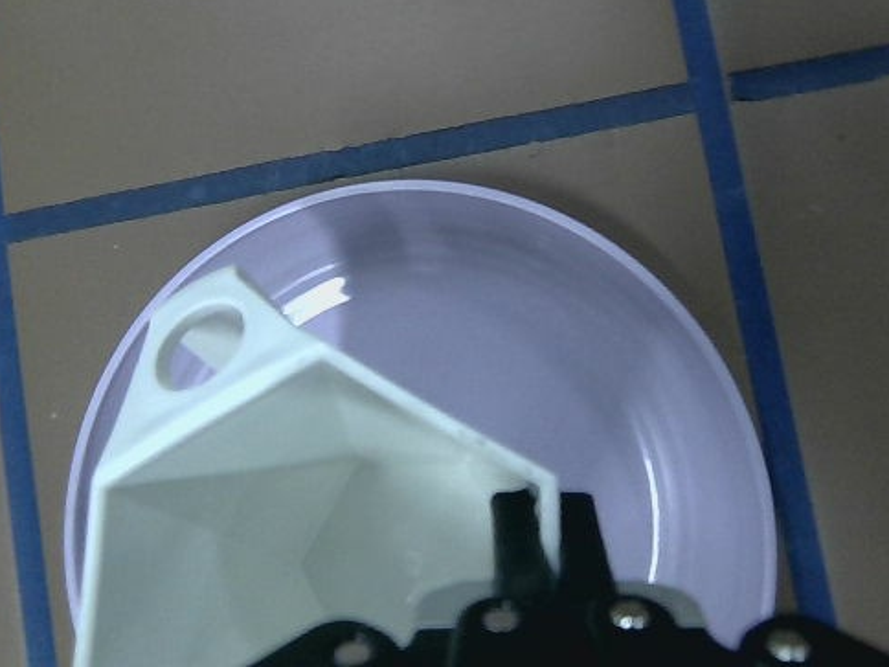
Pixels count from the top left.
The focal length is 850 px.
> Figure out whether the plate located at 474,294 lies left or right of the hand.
Left
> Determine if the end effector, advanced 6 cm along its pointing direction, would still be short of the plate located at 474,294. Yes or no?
Yes
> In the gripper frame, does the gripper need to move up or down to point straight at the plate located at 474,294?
Up
